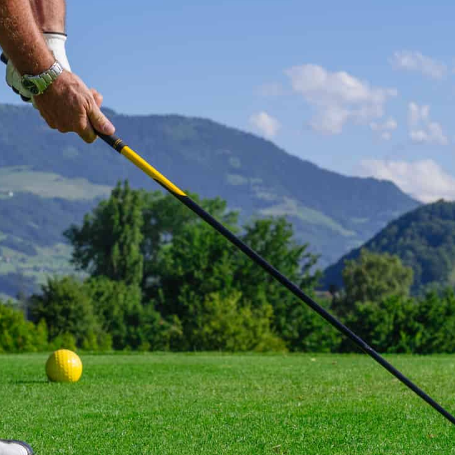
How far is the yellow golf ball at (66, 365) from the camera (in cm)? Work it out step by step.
Edges: (45, 365), (83, 365)
Real size ~ 28.0 cm
Size in the image = 83 - 45 = 38 px
Focal length ~ 1110 px
Distance from the camera = focal length * real size / size in the image = 1110 * 28.0 / 38 = 817.9 cm
